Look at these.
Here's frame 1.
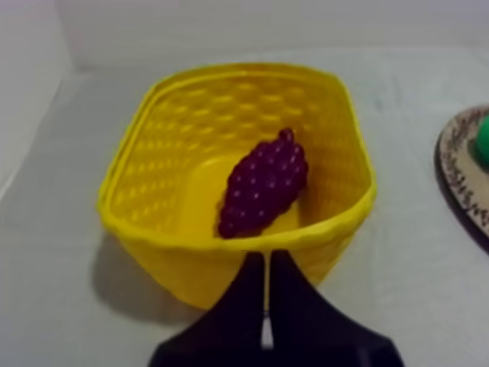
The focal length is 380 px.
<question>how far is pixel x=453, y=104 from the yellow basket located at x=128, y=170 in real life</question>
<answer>473 millimetres</answer>
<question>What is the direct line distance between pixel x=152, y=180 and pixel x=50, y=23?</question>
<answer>465 millimetres</answer>
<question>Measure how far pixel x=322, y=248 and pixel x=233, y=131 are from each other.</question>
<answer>233 millimetres</answer>
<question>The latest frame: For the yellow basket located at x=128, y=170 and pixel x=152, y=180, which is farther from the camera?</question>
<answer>Pixel x=152, y=180</answer>
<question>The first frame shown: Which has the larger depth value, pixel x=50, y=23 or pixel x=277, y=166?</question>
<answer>Pixel x=50, y=23</answer>
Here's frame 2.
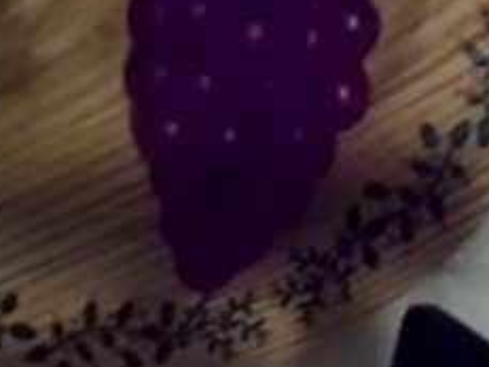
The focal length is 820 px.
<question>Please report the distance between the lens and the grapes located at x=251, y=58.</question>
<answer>209 millimetres</answer>
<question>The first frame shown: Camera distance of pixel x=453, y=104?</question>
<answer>503 millimetres</answer>
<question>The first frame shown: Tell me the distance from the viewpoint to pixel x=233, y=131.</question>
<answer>431 millimetres</answer>
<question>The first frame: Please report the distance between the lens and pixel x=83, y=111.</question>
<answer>574 millimetres</answer>
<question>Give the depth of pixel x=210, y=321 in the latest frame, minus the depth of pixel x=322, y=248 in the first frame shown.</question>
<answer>35 millimetres</answer>
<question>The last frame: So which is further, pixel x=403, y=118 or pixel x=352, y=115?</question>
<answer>Pixel x=403, y=118</answer>
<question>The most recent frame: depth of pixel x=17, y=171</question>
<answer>268 millimetres</answer>
